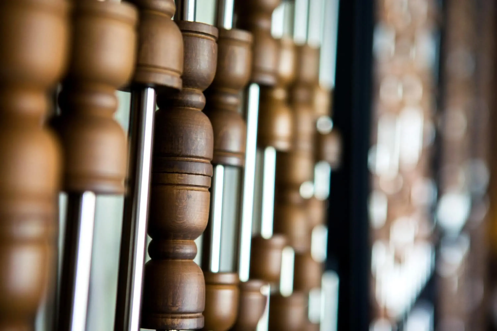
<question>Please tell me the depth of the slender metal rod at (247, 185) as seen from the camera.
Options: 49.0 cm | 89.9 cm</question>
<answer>89.9 cm</answer>
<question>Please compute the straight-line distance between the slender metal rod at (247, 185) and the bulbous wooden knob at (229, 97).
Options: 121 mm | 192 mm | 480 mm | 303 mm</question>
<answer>121 mm</answer>
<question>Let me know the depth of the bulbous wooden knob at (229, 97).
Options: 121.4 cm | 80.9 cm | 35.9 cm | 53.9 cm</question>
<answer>80.9 cm</answer>
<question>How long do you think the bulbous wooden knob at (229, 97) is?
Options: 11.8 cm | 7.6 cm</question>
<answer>11.8 cm</answer>
